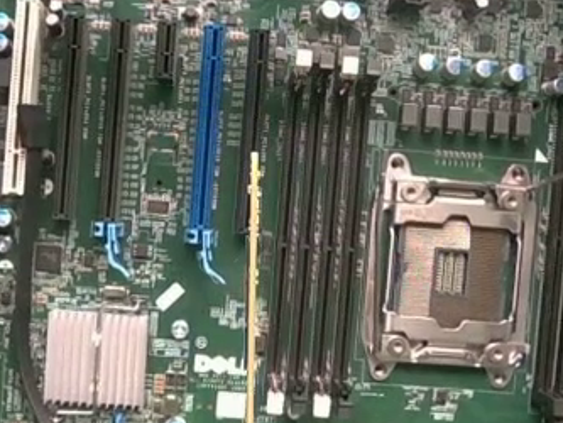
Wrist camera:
Along the camera's viewing axis, the motherboard at (151, 166) is 296 millimetres out.
The CPU socket at (453, 274) has a depth from the camera of 312 millimetres.
The camera is separated from point (325, 149) by 306 millimetres.
Point (281, 254) has a depth from the camera of 301 millimetres.
